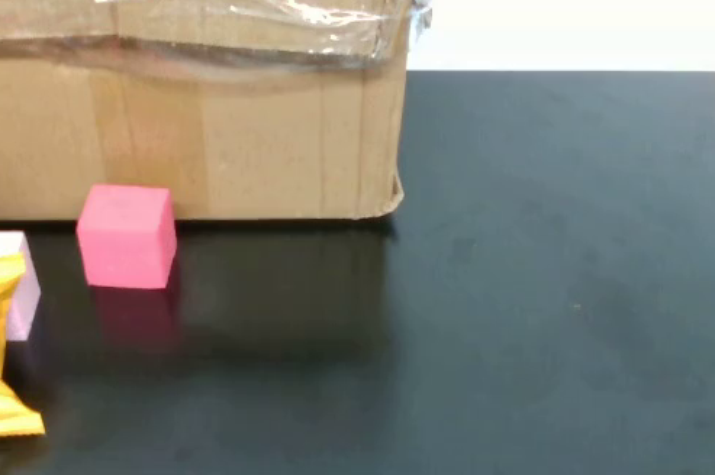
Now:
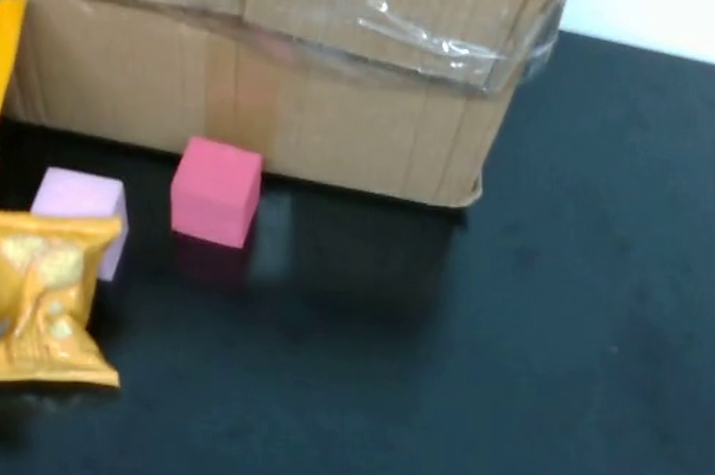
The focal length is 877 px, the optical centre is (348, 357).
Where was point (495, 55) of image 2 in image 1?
[376, 16]
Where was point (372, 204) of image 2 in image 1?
[296, 231]
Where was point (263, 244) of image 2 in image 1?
[191, 287]
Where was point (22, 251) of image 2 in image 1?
out of view
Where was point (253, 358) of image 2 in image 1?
[195, 381]
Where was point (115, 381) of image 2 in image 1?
[39, 428]
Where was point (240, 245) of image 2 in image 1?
[164, 284]
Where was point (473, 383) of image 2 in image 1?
[439, 362]
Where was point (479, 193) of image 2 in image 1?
[401, 195]
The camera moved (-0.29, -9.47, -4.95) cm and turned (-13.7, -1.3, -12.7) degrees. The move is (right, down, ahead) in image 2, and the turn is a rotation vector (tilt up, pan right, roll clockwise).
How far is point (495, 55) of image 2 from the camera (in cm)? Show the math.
In image 1: (376, 16)
Lens distortion: small
Corrected for the turn = (376, 16) rotated by (13.7, 1.3, 12.7) degrees = (511, -235)
Shift in y = -235 - 55 = -290 px
Pixels from centre = -235 - 357 = -592 px
Depth = (focal length * move down - pixels from centre * move ahead) / shift = (877 * (-9.47) - (-592) * (-4.95)) / (-290) = (-8305.19 - 2930.4) / (-290) = -11235.59 / (-290) = 38.7 cm
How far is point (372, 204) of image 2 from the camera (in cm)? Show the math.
In image 1: (296, 231)
Lens distortion: small
Corrected for the turn = (296, 231) rotated by (13.7, 1.3, 12.7) degrees = (368, 0)
Shift in y = 0 - 204 = -204 px
Pixels from centre = 0 - 357 = -357 px
Depth = (focal length * move down - pixels from centre * move ahead) / shift = (877 * (-9.47) - (-357) * (-4.95)) / (-204) = (-8305.19 - 1767.15) / (-204) = -10072.34 / (-204) = 49.4 cm
